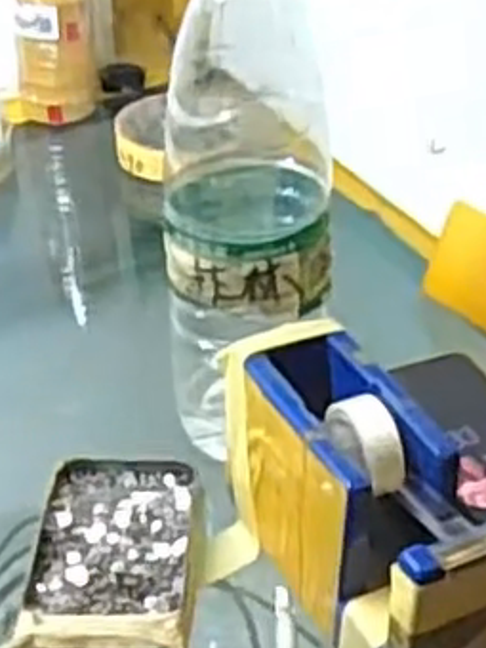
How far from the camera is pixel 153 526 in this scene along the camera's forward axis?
1.509ft

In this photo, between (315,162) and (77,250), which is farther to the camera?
(77,250)

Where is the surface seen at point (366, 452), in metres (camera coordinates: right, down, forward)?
(0.042, 0.044, 0.399)

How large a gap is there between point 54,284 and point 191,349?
1.323ft

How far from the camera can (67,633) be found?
0.406 meters

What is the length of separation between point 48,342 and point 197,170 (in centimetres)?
45.9

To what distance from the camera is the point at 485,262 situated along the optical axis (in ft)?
1.912

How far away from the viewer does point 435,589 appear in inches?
13.81

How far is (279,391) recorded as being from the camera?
0.416 meters

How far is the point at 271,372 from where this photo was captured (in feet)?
1.390

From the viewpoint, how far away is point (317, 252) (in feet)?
1.493

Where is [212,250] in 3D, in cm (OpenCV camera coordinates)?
(-1.1, -2.7, 44.4)

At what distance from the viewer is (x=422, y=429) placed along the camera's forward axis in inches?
15.68

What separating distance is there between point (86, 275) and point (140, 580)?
1.505ft

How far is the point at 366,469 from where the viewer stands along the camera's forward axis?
1.308 feet

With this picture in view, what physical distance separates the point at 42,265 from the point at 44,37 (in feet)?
0.580

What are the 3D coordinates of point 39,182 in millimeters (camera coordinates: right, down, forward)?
(-142, -98, 826)

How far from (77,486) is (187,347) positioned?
7.3cm

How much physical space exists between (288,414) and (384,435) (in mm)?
34
